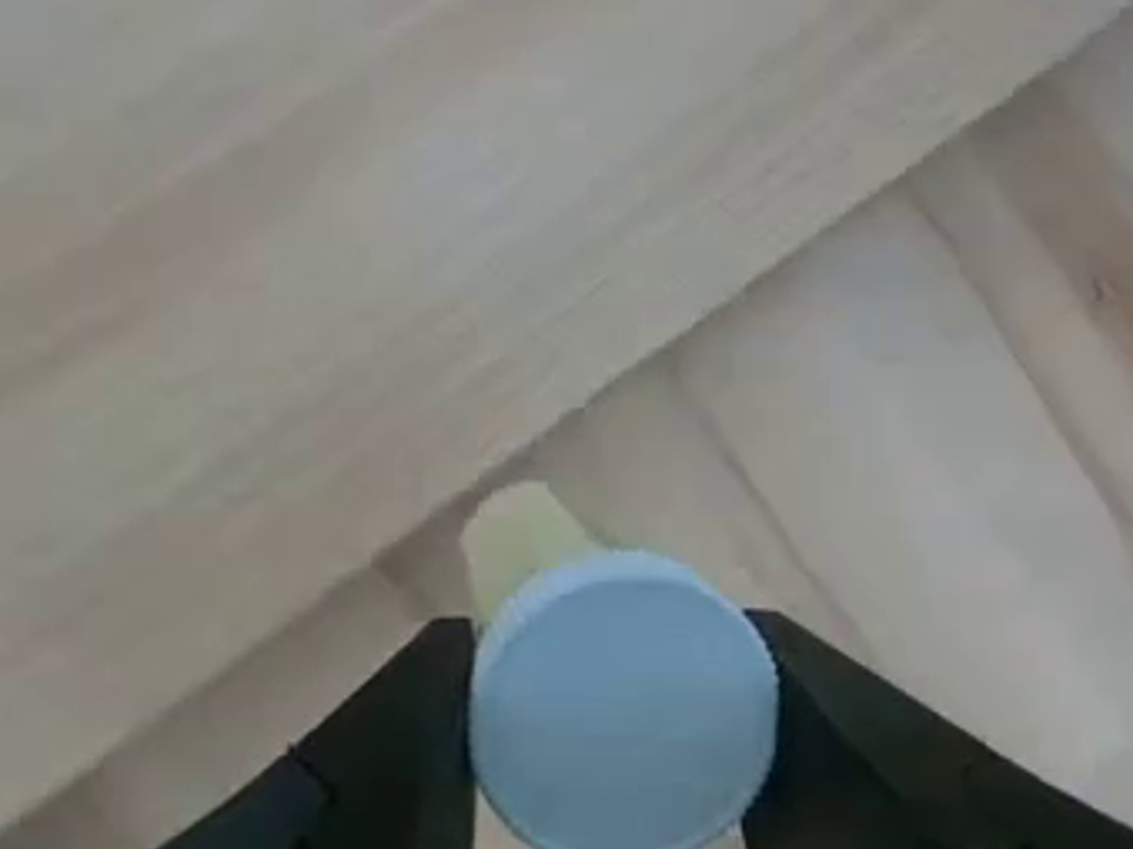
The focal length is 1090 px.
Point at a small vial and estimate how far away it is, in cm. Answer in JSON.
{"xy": [619, 703], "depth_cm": 9.1}
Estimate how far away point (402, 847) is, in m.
0.073
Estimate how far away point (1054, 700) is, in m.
0.231
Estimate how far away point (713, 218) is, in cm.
17.7
